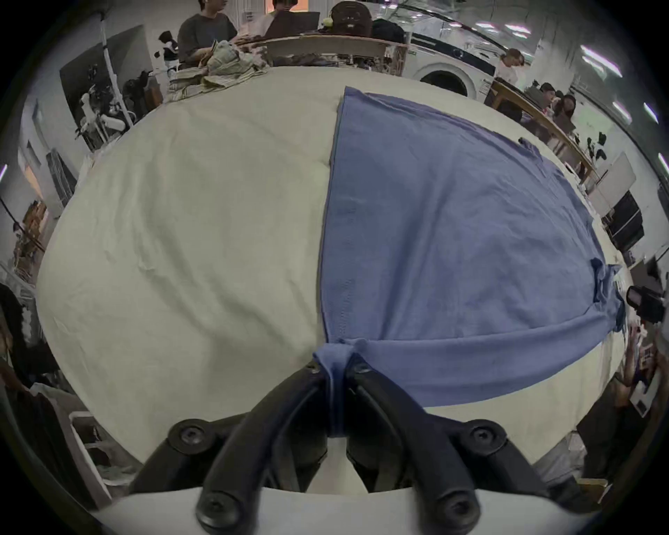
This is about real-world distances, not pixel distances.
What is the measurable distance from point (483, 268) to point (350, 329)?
0.450ft

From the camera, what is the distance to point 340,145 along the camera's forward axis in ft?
0.631

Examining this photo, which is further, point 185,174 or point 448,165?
point 448,165

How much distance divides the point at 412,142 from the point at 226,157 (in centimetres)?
22.4

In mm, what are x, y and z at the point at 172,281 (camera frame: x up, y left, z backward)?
(-10, 125, -120)

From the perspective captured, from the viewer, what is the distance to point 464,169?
0.196 meters

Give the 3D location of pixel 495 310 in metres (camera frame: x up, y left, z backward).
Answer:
(-0.039, -0.147, -0.140)

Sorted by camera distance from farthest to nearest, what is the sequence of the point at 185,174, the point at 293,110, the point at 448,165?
the point at 293,110 > the point at 448,165 > the point at 185,174

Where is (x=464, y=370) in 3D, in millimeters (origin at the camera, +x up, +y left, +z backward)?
(-83, -105, -124)

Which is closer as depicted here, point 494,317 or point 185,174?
point 494,317

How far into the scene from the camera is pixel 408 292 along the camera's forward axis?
0.139 metres

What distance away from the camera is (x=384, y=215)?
0.163 m

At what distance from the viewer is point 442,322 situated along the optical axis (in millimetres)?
136

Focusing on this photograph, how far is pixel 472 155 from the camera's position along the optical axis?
8.44 inches

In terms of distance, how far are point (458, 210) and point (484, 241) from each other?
4.2cm

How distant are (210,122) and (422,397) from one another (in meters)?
0.445

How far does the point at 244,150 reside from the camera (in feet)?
0.599

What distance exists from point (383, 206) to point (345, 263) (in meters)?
0.067

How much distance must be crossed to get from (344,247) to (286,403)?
0.373 feet

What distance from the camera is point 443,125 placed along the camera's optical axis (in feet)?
0.813

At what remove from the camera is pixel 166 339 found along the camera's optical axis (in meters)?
0.106

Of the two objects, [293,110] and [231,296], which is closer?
[231,296]

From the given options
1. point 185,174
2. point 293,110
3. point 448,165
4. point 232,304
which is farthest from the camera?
point 293,110
